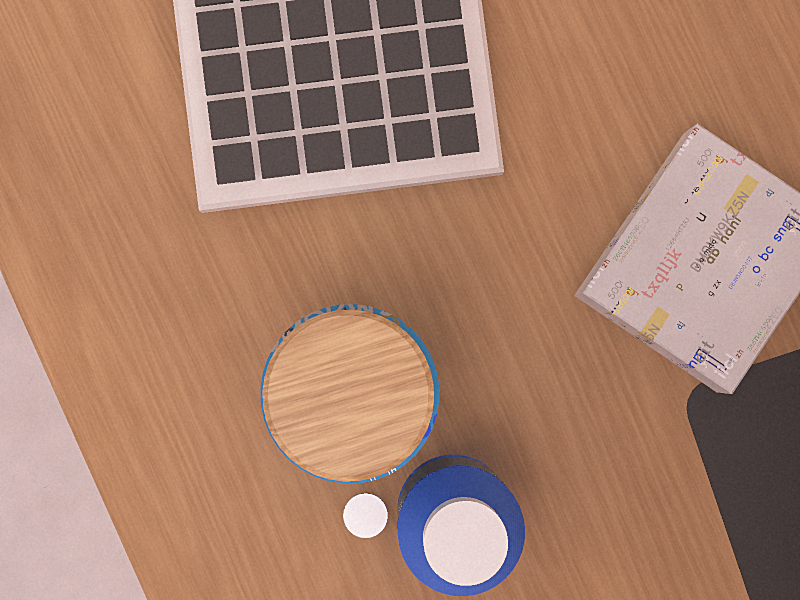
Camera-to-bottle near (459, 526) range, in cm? 48.1cm
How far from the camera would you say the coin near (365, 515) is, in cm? 57.6cm
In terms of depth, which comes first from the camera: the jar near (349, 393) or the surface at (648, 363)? the jar near (349, 393)
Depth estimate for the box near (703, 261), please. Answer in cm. 55.4cm
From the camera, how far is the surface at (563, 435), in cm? 58.0cm
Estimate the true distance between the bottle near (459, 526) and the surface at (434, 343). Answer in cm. 11.8cm
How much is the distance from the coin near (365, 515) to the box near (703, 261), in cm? 17.7cm
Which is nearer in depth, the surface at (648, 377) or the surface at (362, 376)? the surface at (362, 376)
